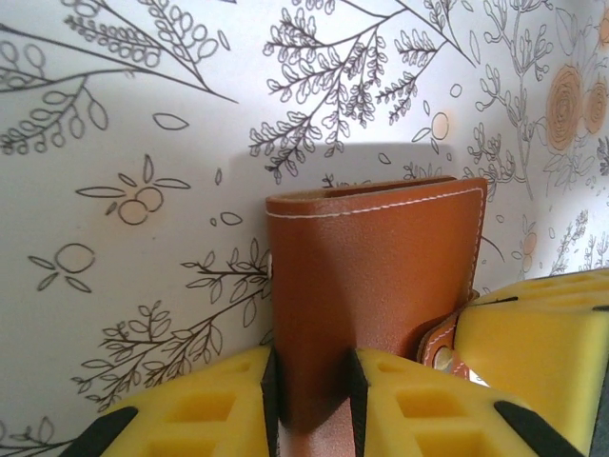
[request] How much is the distance from the point at [59, 368] to the leather located at [371, 267]?
[reply] Close to 0.067 metres.
[request] Is the leather located at [371, 267] nearer the camera than the point at [59, 368], or is it the reverse?
[reply] The point at [59, 368].
[request] Which one is less deep in the scene, the point at [218, 107] or the point at [459, 184]?
[reply] Going with the point at [218, 107].
[request] How far is the point at [143, 408] located from the point at [428, 375]?
[reply] Approximately 0.053 metres.
[request] Based on this photo, what's the distance between the point at [108, 393] and the point at [218, 107]?
[reply] I get 0.062 metres.
